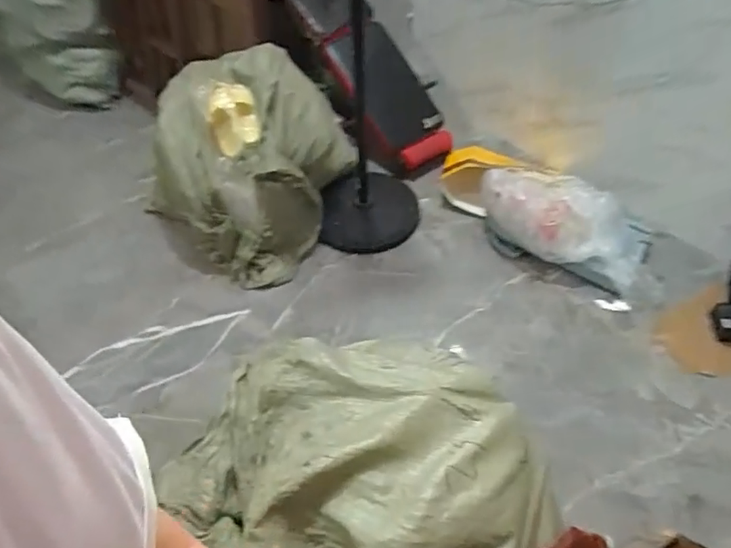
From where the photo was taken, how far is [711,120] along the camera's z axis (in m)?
1.549

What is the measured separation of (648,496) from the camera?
4.127 ft

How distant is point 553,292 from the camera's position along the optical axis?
1.684 meters

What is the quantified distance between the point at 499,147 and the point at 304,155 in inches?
39.38

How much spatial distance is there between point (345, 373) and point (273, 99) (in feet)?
3.914

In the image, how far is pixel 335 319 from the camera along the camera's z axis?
167.7 cm

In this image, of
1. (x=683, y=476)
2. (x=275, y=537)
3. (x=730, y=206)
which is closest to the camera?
(x=275, y=537)

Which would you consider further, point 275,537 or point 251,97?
point 251,97

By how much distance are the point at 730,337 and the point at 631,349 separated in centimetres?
25.7

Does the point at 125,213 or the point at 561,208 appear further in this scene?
the point at 125,213

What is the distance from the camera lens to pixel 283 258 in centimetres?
177.0

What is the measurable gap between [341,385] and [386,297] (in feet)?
2.684

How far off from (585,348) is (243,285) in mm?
1113

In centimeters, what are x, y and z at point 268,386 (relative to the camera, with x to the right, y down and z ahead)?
(-17.2, 19.9, 91.0)

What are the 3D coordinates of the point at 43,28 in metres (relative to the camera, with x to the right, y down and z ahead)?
(-1.428, -1.091, 2.316)

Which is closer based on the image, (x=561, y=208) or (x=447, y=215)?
(x=561, y=208)

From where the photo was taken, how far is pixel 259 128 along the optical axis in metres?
1.721

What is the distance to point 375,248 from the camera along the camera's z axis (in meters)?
1.803

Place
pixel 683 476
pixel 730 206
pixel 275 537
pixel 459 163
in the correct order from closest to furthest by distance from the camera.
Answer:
1. pixel 275 537
2. pixel 683 476
3. pixel 730 206
4. pixel 459 163

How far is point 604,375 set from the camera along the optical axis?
159.7 cm

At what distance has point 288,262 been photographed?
1755 mm

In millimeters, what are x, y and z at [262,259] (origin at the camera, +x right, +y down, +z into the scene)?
(-347, -49, 1751)

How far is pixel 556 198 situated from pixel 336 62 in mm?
952
